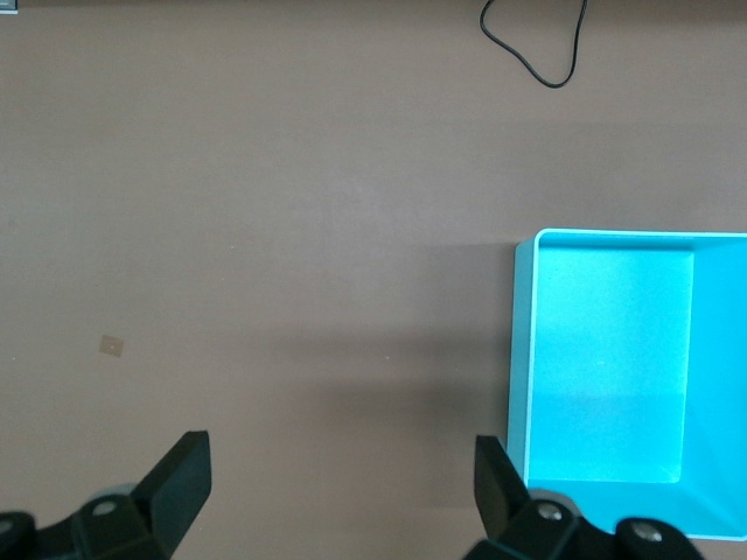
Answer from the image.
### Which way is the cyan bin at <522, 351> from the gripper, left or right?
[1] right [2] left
1

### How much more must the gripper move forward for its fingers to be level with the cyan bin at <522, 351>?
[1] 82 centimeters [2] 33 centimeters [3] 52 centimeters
2

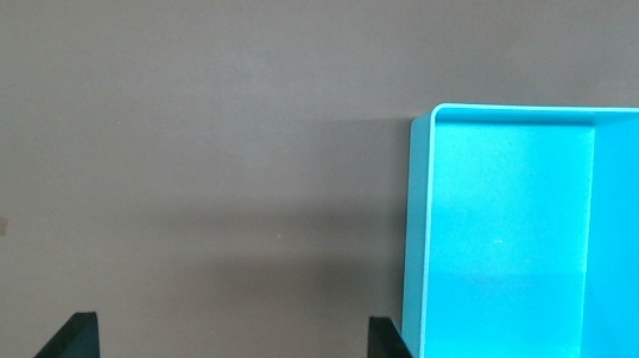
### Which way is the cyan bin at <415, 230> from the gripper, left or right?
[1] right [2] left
1

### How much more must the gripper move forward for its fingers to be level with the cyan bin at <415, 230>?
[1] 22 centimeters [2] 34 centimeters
2

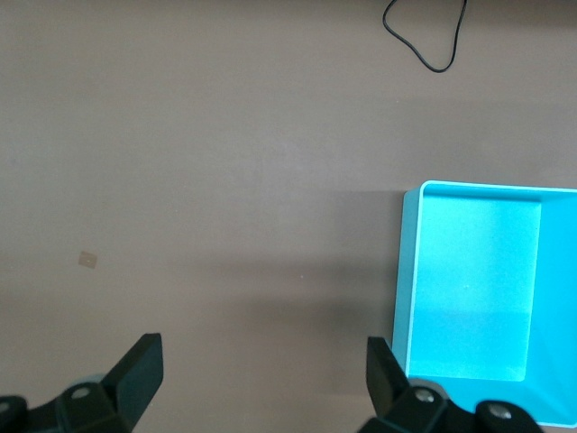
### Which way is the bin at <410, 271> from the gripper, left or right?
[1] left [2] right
2

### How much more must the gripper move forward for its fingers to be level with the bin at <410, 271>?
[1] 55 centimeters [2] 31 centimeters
2

